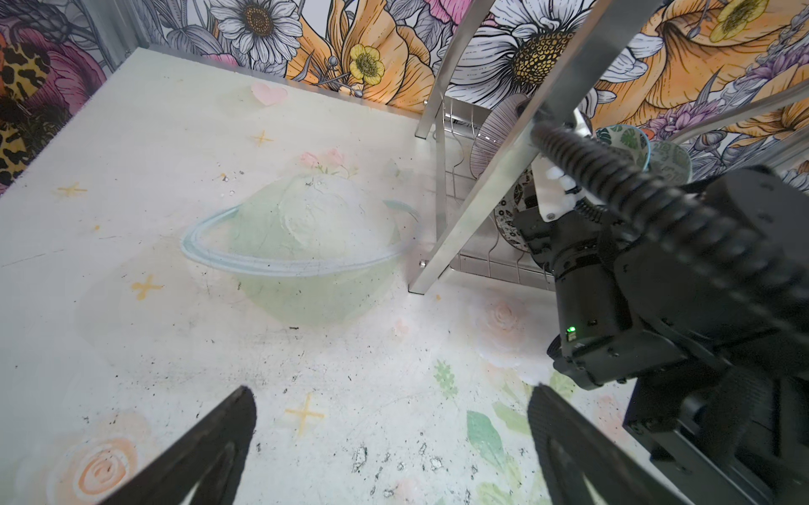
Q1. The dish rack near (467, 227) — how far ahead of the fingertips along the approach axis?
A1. 15.1 centimeters

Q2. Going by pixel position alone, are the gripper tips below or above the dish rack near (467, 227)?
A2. Below

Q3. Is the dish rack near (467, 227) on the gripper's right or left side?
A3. Right

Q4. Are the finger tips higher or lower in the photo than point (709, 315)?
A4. Lower

